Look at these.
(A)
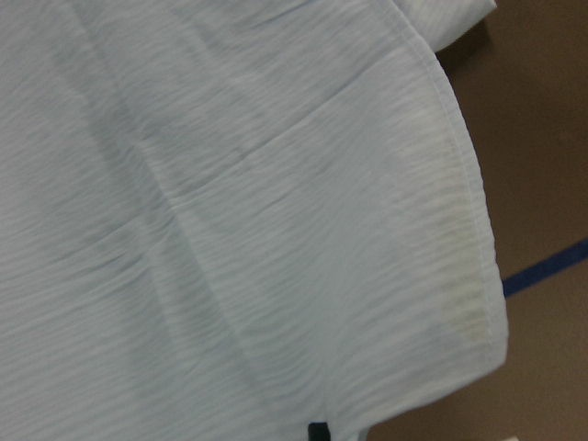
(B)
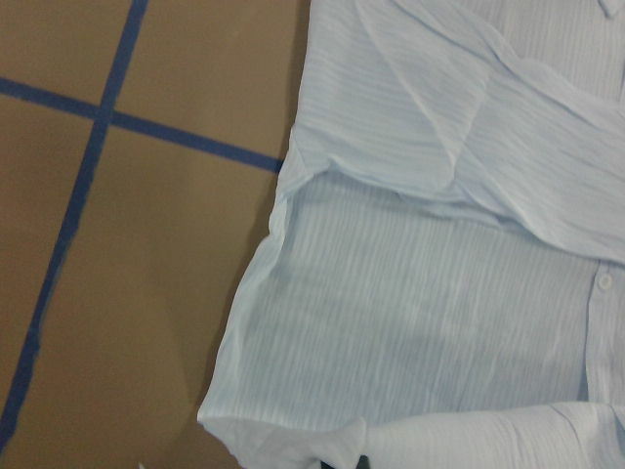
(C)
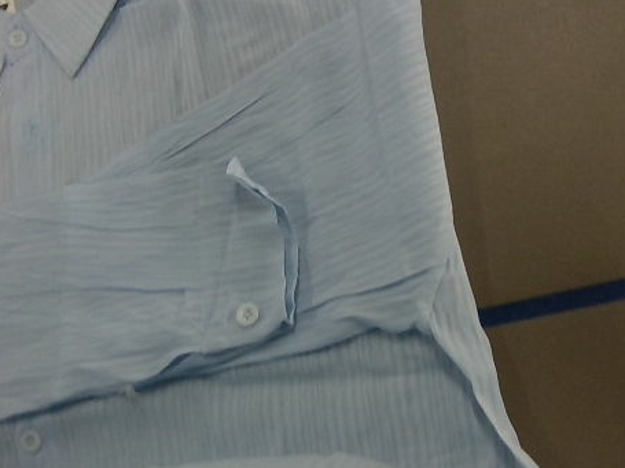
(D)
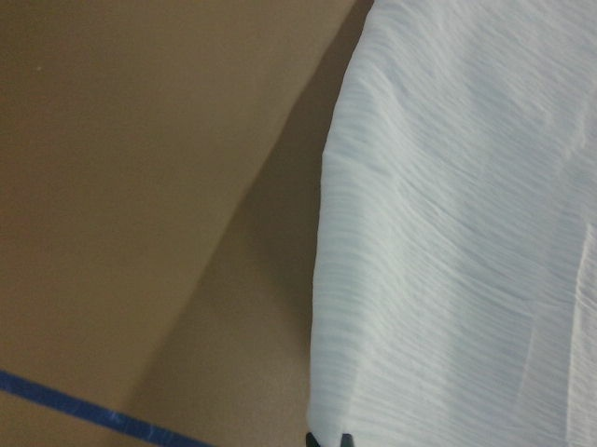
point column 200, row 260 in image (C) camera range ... 36.8 centimeters
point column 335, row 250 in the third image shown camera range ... 34.3 centimeters
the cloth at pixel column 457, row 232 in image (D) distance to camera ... 26.1 centimeters
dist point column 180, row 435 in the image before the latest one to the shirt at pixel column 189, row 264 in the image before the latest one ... 9.3 centimeters
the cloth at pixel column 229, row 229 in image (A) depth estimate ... 24.8 centimeters
